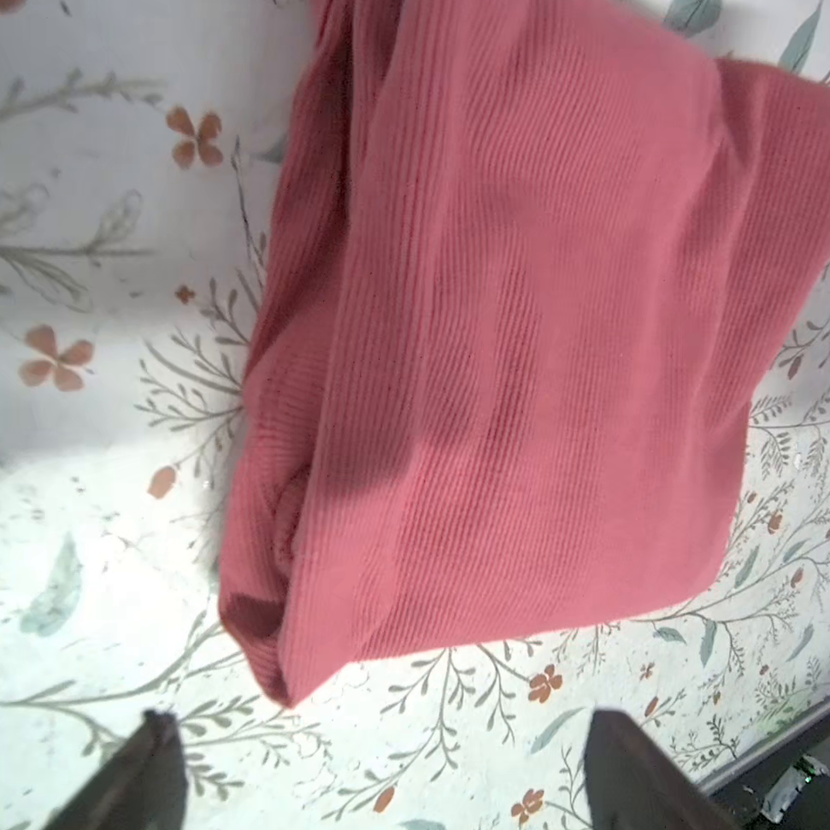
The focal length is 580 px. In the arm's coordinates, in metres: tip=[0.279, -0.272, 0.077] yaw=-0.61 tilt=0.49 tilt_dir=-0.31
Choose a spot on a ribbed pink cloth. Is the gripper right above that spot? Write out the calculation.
Ribbed pink cloth: at (563, 202)
Going straight down, the gripper lands at: (314, 614)
Error right in the image ~ 0.063 m
Error up in the image ~ 0.081 m
Image right, in the arm's axes = (cos(yaw), sin(yaw)) = (cos(-0.61), sin(-0.61)) = (0.820, -0.573)
Image up, in the arm's axes = (-sin(yaw), cos(yaw)) = (0.573, 0.820)
Move = error right * image right + error up * image up = 0.063 * (0.820, -0.573) + 0.081 * (0.573, 0.820) = (0.098, 0.030) m
Target = tip + move = (0.279, -0.272) + (0.098, 0.030) = (0.377, -0.242) m
Distance to move = sqrt(0.098**2 + 0.030**2) = 0.102 m
Lined up (within 0.02 m)? 0.102 >= 0.02, so no
